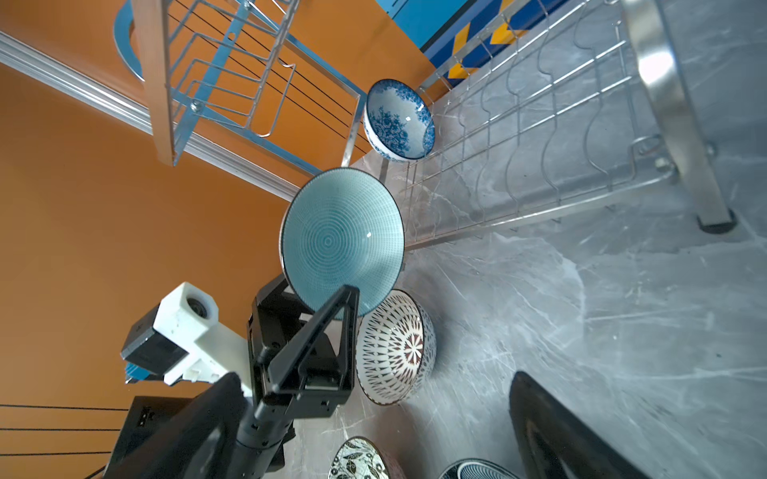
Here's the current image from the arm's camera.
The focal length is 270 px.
What's the image-vertical offset of the blue-floral bowl at (398,117) from the gripper's line in the wrist camera? Shift 2.0 in up to line up.
how much do we shift the wrist sideways to center the fingers on the leaf-patterned bowl at (360,461) Estimate: 0.7 in to the left.
Still short of the blue-floral bowl at (398,117) after the jaws advance 20 in straight ahead? no
What is the forward (approach-axis) distance from the jaw tips to the leaf-patterned bowl at (360,461)? 4.2 in along the approach axis.
How far is the leaf-patterned bowl at (360,461) displaced vertically from the end effector's aim, in the end effector frame? Roughly 10.7 in down.
